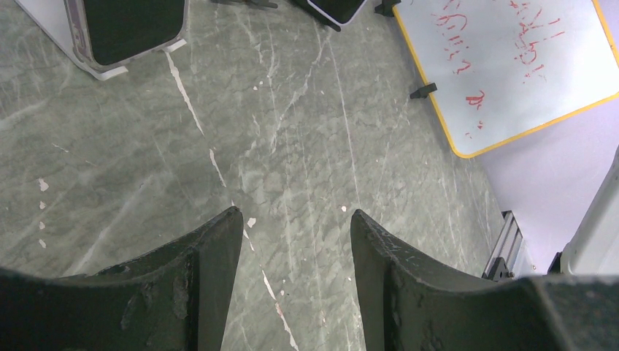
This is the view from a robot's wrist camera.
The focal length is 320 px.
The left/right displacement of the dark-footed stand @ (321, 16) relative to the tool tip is 0.018 meters right.
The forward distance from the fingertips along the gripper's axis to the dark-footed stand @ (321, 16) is 0.294 meters.
